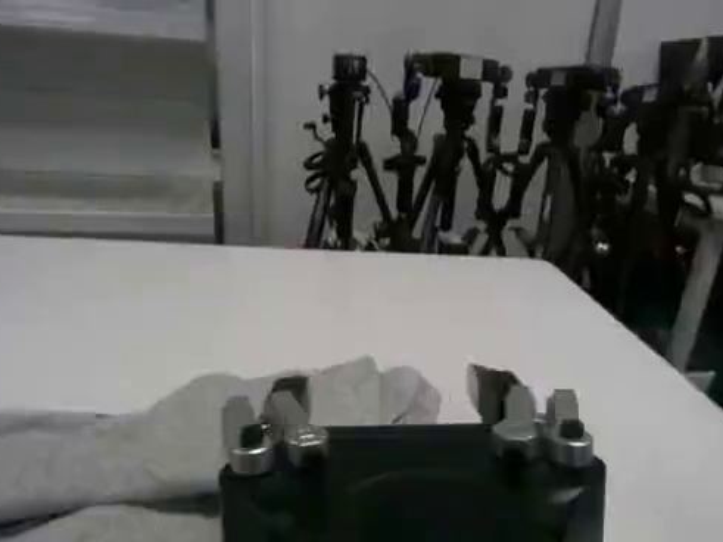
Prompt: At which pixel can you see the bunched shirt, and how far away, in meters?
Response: (127,441), 0.28 m

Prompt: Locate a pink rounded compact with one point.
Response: pink rounded compact not found

